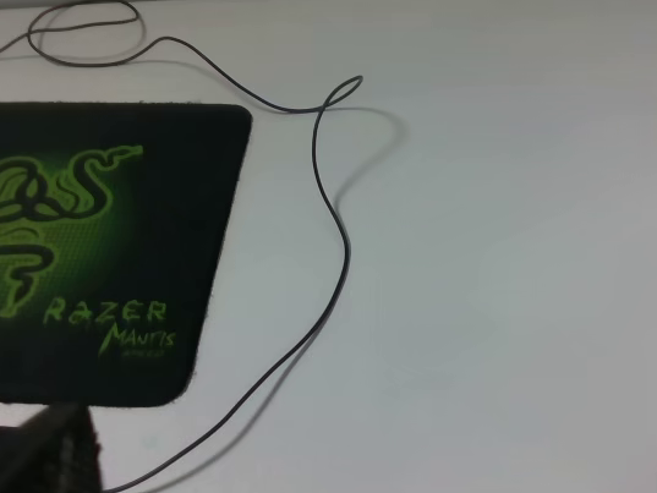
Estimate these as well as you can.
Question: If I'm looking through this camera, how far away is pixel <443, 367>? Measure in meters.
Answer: I'd estimate 0.405 m.

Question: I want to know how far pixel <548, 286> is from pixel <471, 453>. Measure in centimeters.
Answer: My estimate is 11.7 cm.

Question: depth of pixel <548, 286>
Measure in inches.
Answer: I'd estimate 17.0 in.

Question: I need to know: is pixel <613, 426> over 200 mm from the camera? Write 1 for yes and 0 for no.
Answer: 1

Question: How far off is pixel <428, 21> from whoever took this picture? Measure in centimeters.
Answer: Estimated at 61.2 cm.

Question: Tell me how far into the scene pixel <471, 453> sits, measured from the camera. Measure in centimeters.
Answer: Pixel <471, 453> sits about 37.2 cm away.

